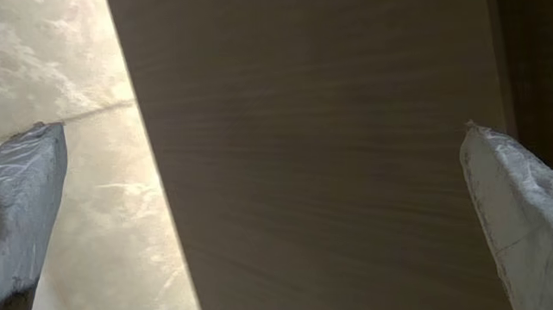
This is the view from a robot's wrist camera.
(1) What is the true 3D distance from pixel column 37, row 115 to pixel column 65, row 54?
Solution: 52 millimeters
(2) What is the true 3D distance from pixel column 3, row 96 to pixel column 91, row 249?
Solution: 133 millimeters
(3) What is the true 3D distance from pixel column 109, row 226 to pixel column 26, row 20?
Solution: 170 millimeters
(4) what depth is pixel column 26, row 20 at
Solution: 404 millimeters
